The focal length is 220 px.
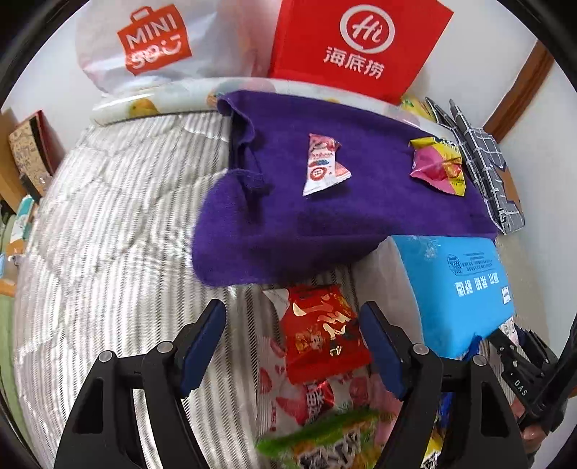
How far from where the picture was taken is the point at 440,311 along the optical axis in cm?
10.2

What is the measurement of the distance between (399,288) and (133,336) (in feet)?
0.56

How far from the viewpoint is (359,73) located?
25.4 centimetres

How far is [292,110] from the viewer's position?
0.769 feet

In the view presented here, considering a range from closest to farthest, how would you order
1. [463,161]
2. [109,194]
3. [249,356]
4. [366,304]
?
[366,304], [249,356], [109,194], [463,161]

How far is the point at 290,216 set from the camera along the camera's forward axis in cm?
17.6

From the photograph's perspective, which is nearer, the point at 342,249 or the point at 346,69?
the point at 342,249

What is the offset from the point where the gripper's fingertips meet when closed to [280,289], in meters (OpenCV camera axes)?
(-0.008, -0.005, 0.017)

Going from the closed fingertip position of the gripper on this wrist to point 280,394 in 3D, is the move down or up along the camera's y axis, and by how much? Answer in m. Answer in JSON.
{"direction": "down", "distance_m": 0.047}

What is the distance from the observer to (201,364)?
7.7cm

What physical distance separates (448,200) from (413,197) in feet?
0.25

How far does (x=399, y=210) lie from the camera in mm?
214

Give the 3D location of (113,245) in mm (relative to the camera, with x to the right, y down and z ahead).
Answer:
(-142, 0, 133)

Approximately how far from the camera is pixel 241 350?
125 mm

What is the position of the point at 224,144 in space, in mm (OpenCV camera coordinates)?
(-72, -106, 209)

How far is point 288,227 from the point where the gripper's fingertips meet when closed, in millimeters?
64

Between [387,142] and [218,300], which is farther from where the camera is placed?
[387,142]

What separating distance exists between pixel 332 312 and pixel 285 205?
98 mm

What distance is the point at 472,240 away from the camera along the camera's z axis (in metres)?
0.14

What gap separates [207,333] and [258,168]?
14.5 cm

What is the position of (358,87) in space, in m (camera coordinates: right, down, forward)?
(0.104, -0.250, 0.277)

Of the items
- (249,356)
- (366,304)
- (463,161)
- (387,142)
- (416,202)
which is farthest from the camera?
(463,161)

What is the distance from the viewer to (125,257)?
13.2 cm

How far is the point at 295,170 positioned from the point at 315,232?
0.223 ft

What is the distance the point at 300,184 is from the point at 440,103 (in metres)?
0.53

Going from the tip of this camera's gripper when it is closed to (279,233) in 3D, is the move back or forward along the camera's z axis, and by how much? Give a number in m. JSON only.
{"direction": "forward", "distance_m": 0.036}
